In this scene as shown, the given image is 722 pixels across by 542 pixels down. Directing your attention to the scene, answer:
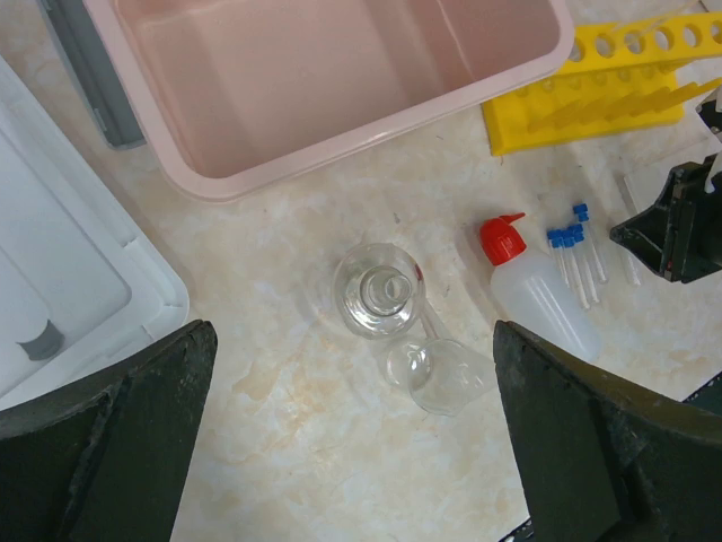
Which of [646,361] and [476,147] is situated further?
[646,361]

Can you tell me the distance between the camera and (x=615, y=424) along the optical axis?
0.081 metres

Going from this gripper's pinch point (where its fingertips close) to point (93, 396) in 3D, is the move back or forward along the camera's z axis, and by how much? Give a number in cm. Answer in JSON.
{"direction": "back", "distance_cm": 6.3}

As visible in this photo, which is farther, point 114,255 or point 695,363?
point 695,363

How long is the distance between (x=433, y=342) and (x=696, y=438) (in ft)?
1.273

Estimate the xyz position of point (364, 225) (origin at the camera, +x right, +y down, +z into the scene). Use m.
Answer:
(0.003, -0.041, 0.440)

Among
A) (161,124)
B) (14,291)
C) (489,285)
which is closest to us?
(161,124)

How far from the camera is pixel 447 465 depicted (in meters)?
0.445

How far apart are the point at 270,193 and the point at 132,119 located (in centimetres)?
15.9

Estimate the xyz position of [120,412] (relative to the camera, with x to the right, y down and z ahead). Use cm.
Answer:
(-4.4, 2.6, 8.8)

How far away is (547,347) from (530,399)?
13 mm

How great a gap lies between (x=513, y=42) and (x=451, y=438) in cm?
33.7

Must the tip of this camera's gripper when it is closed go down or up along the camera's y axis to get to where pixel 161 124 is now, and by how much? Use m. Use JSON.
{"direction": "up", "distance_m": 0.098}

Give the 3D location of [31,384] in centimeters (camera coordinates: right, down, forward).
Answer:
(-24.7, 8.5, 35.6)

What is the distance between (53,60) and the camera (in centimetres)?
38.1

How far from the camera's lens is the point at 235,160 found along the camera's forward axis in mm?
411

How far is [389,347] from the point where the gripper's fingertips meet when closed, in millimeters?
294

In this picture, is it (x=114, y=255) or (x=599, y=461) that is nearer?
(x=599, y=461)

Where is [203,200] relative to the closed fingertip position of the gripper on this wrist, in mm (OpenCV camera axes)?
(-85, -58, 119)

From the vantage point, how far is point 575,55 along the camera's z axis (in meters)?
0.412

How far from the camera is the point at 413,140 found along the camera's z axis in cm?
45.8

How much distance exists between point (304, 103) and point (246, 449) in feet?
0.987

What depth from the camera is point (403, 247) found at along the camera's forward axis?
44.9 centimetres

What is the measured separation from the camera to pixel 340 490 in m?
0.418

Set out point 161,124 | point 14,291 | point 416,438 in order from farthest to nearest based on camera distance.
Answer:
point 416,438
point 14,291
point 161,124

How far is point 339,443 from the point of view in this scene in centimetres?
42.1

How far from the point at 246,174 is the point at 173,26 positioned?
22.2 cm
